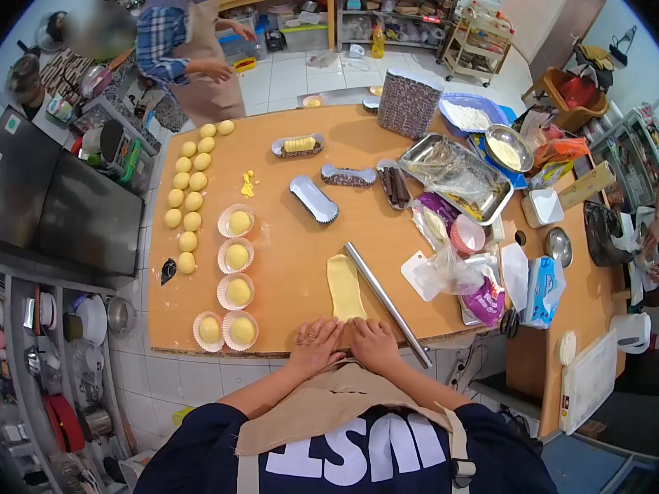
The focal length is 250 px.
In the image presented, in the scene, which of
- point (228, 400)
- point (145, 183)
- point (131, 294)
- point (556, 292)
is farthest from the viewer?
point (145, 183)

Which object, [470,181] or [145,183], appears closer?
[470,181]

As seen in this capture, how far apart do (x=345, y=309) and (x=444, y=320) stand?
0.810 feet

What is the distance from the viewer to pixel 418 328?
562mm

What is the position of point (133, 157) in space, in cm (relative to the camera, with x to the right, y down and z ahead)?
(-133.7, -63.2, 127.4)

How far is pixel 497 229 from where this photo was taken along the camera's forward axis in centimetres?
55.4

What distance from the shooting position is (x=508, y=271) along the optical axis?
0.571m

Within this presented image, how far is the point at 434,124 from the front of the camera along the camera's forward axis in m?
0.695

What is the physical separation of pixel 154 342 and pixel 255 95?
186.5 cm

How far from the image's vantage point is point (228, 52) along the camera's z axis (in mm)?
1657

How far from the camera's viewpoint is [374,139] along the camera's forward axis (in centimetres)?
68.1

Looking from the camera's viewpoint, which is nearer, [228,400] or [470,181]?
[228,400]

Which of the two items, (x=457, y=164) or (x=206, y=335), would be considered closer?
(x=206, y=335)

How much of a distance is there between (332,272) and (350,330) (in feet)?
0.465

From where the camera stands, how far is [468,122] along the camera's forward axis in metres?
0.676

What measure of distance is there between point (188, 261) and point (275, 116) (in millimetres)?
514

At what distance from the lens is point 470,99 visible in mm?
674

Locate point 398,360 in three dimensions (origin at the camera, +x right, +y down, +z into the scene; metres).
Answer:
(0.133, 0.219, 0.444)

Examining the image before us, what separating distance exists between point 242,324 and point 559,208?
97.9 centimetres

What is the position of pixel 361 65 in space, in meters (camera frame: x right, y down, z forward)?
(0.268, -1.550, 1.744)

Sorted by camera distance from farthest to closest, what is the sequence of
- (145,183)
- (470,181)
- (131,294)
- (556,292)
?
(145,183), (131,294), (470,181), (556,292)

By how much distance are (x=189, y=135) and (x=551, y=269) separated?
1.163 meters

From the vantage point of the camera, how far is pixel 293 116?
72.8 centimetres
